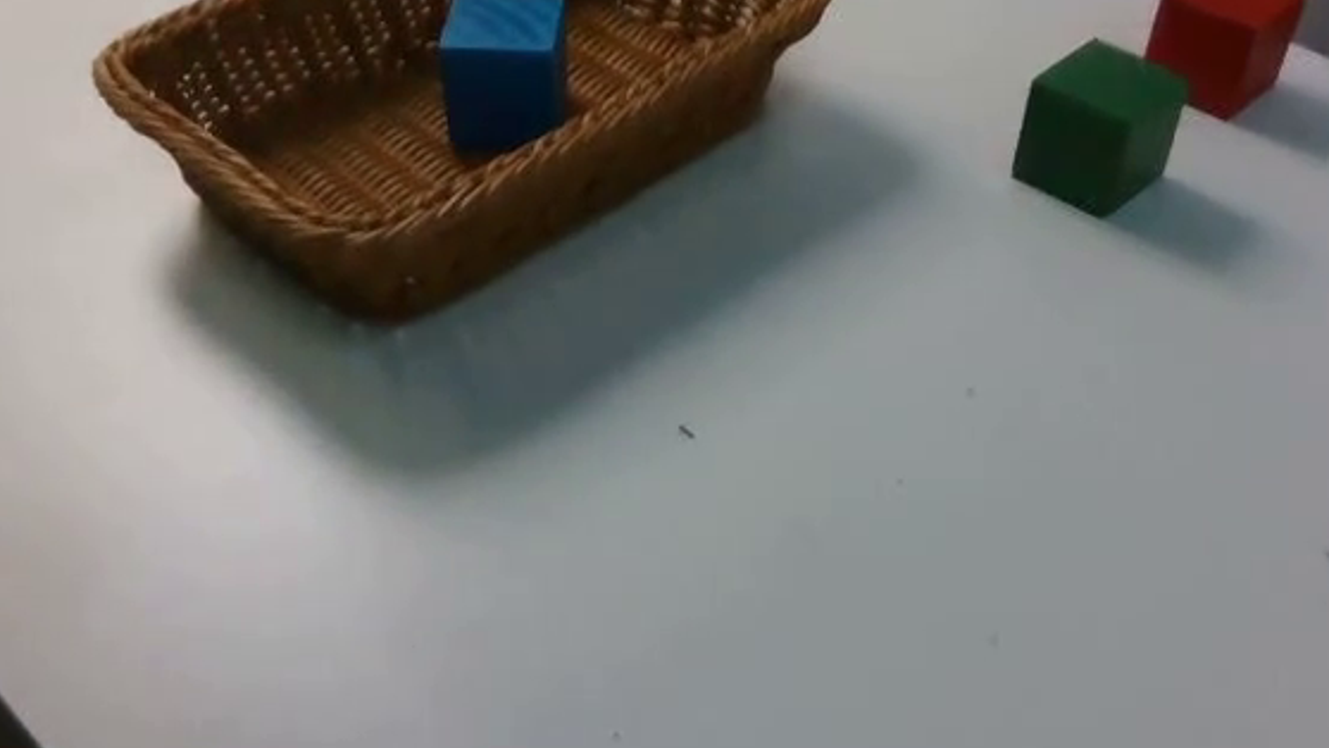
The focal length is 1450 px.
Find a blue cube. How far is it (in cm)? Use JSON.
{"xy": [506, 67], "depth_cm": 62.7}
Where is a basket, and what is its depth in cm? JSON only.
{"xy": [389, 267], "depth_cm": 55.5}
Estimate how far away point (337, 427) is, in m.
0.56
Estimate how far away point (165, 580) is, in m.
0.51
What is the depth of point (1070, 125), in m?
0.63
